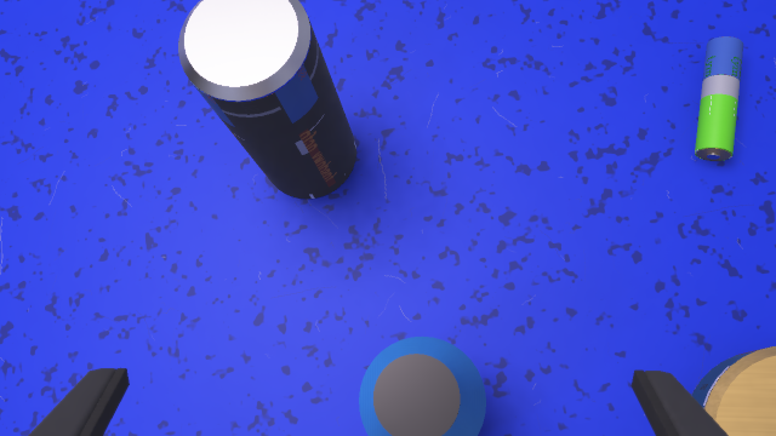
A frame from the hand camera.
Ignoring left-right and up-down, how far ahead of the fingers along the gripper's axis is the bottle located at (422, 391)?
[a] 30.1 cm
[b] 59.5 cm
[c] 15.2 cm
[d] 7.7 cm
d
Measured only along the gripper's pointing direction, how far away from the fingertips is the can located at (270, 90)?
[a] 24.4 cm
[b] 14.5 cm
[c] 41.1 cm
b
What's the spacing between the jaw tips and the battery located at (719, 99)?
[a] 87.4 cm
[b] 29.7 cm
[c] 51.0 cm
b
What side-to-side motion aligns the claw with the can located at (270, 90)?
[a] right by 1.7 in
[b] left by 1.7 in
b
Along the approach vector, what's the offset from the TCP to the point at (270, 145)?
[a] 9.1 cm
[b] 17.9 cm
b
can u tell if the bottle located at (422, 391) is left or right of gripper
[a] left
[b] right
b
